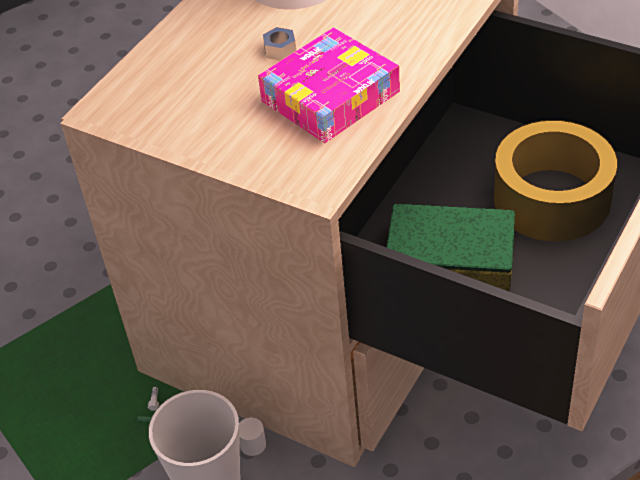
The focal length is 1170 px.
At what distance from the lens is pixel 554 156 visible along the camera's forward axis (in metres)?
1.071

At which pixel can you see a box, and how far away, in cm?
(329, 84), 90.2 cm

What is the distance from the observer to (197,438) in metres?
1.065

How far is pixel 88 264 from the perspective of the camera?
128.6 centimetres

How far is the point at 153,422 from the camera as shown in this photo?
3.307 feet

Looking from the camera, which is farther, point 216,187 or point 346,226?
point 346,226

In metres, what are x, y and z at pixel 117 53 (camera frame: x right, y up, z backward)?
(-0.267, 0.246, -1.542)

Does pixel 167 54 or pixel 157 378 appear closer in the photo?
pixel 167 54

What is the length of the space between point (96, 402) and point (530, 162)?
483mm

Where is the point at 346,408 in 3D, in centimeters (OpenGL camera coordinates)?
(2.3, -14.7, -101.7)

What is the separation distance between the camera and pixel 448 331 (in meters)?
0.894

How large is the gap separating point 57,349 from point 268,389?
0.872 feet

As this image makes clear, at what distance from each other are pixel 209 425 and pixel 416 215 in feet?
0.873

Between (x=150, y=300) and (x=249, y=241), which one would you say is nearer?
(x=249, y=241)

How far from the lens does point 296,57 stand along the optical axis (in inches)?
36.54

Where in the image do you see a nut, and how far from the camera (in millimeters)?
[279,43], 986 millimeters

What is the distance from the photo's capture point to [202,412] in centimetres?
104.3

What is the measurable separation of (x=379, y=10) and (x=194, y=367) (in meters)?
0.376

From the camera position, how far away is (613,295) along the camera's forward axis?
0.809m
